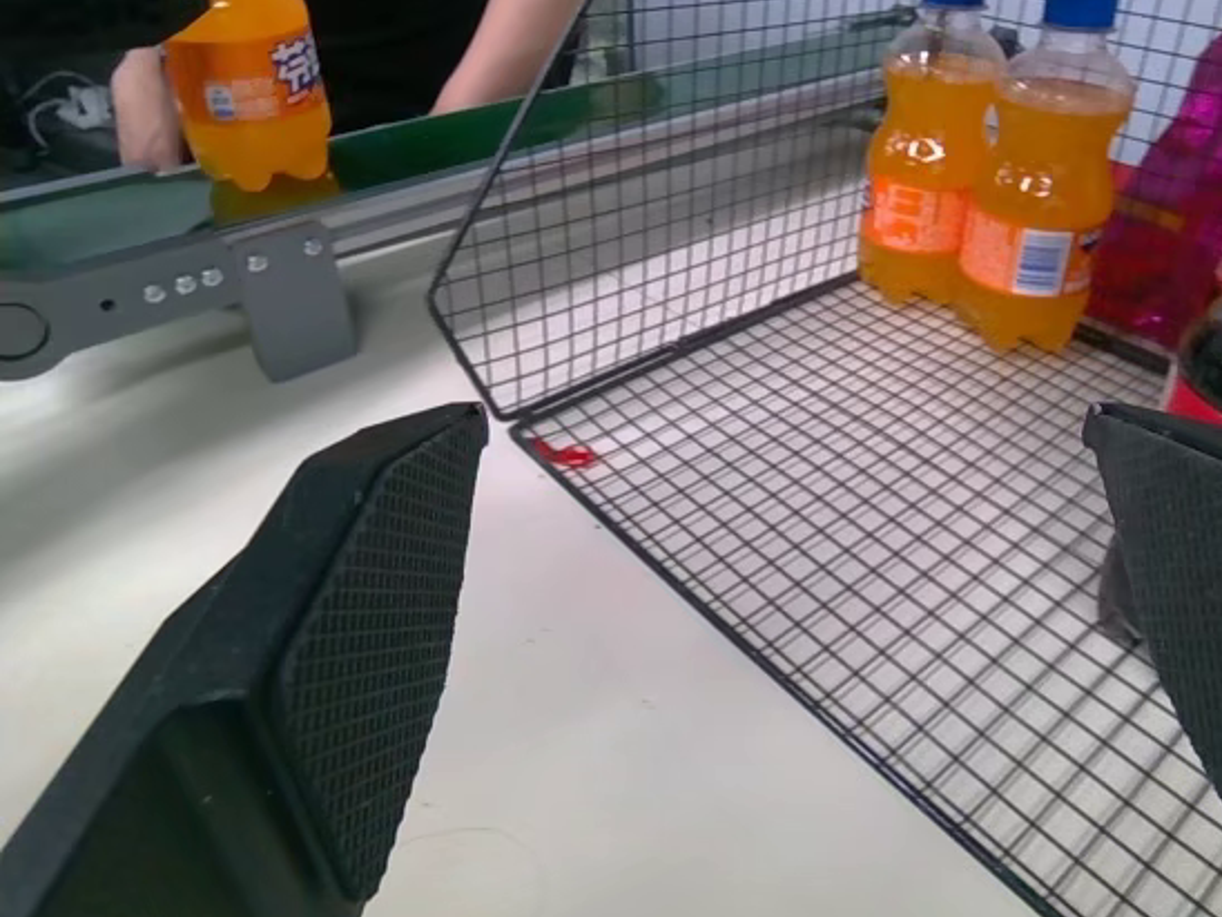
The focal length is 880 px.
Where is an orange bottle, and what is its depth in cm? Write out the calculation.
Position in the image: (944, 63)
Edges: (883, 123), (986, 144)
Apparent span = sqrt((986 - 883)^2 + (144 - 123)^2) = 105 px
Real span: about 5.0 cm
Distance = focal length * real span / apparent span = 880 * 5.0 / 105 = 41.9 cm
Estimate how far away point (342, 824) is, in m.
0.07
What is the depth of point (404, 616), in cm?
7.6
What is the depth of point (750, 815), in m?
0.23
